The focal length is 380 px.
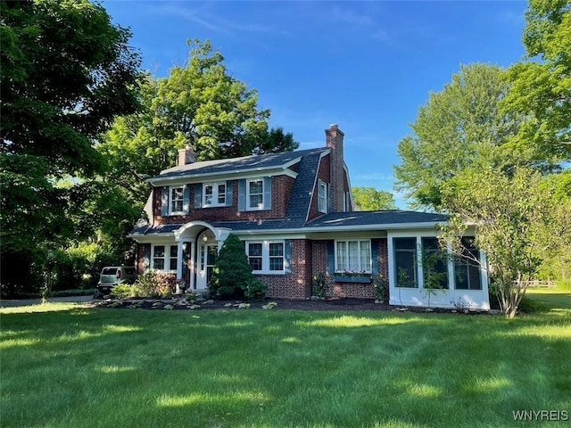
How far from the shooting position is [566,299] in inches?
659

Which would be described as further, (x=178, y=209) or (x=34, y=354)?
(x=178, y=209)

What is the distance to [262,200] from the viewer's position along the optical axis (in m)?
17.1

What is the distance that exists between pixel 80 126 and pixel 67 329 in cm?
603

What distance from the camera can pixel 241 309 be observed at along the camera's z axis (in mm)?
12031

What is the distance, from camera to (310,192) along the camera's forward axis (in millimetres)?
16812

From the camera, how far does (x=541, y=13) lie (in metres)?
15.2

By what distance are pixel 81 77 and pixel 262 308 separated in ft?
28.3

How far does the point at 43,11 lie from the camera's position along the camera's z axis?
9.20 meters

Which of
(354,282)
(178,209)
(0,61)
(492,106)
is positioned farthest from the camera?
(492,106)

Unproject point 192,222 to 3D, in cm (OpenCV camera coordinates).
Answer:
(-407, 37, 1661)

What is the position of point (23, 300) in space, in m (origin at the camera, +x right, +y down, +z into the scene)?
(-12.18, 4.05, 17.69)

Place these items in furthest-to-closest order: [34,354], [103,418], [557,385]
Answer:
[34,354] > [557,385] > [103,418]

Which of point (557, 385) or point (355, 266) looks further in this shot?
point (355, 266)

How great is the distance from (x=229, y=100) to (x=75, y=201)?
65.5ft

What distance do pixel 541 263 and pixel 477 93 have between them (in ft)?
98.0

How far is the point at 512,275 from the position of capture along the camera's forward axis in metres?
9.66

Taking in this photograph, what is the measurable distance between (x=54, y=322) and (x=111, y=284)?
10.4 m

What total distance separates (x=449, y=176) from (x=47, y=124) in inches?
1310

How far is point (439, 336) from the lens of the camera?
24.8ft

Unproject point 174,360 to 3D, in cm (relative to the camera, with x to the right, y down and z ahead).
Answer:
(-175, 231, 598)

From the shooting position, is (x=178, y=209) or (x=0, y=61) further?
(x=178, y=209)

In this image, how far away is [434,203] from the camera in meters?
31.0
